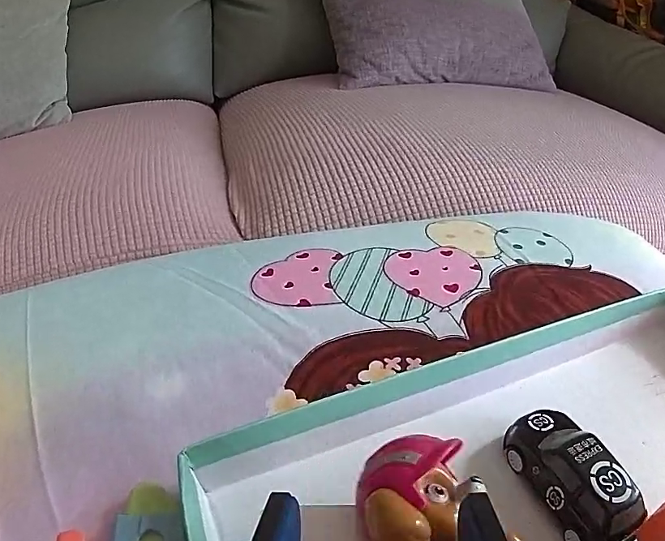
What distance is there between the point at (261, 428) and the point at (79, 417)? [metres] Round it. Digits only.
0.11
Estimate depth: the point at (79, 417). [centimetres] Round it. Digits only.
22
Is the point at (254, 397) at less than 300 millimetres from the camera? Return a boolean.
True
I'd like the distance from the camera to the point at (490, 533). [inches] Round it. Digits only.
3
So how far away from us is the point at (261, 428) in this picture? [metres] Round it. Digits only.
0.18
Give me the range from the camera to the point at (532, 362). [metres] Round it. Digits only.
0.23
